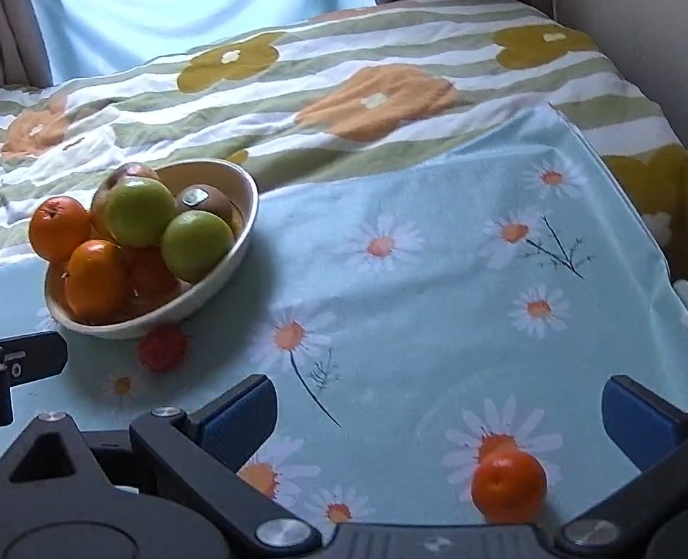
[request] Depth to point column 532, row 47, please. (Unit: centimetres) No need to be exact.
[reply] It's roughly 94 centimetres from the lens.
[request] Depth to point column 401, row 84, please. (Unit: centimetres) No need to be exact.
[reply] It's roughly 93 centimetres from the lens.
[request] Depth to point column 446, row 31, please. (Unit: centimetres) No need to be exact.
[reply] It's roughly 109 centimetres from the lens.
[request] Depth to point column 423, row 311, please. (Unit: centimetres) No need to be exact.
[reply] It's roughly 34 centimetres from the lens.
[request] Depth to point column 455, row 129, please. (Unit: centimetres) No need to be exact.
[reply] It's roughly 80 centimetres from the lens.
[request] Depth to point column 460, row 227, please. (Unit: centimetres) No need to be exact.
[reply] It's roughly 39 centimetres from the lens.
